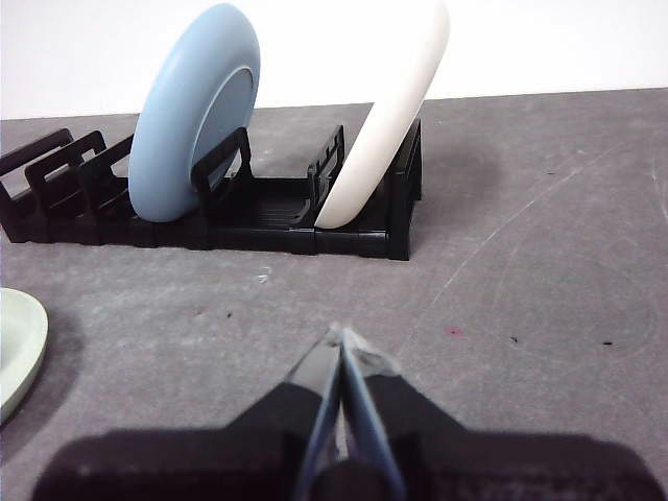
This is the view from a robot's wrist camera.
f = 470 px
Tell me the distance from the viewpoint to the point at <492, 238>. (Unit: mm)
392 mm

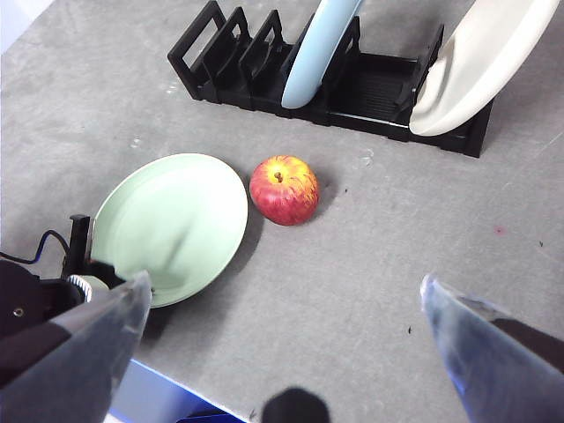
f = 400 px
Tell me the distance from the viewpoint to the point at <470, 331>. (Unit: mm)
106 mm

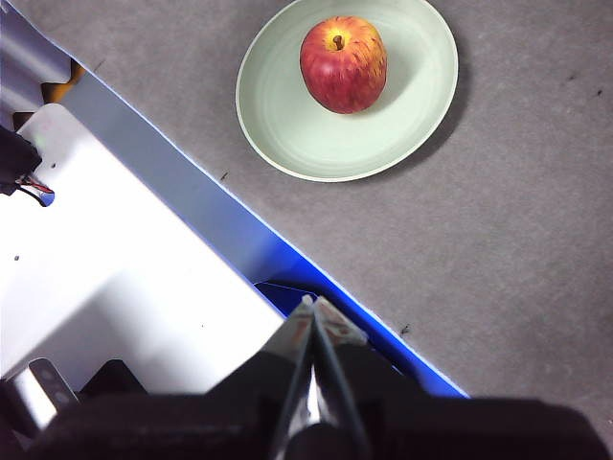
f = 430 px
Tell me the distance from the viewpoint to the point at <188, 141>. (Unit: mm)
437 mm

